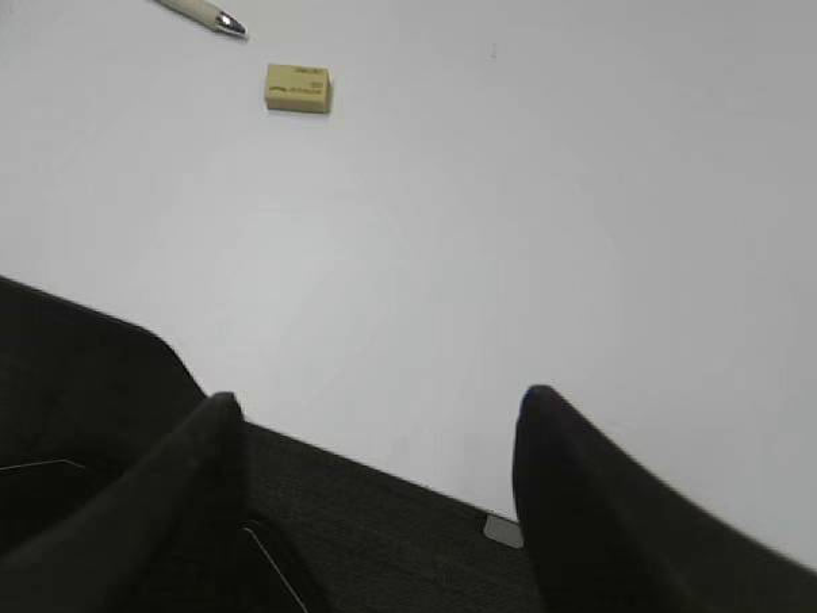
Query: Which gripper-frame move puts the fingers right at the small yellow rectangular eraser at (299, 88)? Report lengths in cm. Answer in JSON. Positive means left and up and forward.
Result: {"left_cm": 3.9, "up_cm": 3.0, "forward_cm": 26.2}
Query: What distance is the pen at (208, 19) from the camera at? Report lengths in cm. Answer in JSON.
Result: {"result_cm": 36.7}
Query: what in-plane offset gets the end effector aligned with the pen at (208, 19) in the wrist cam view
Report lengths in cm. Answer in JSON. Count left and up as positive.
Result: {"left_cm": 9.0, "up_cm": 6.2}
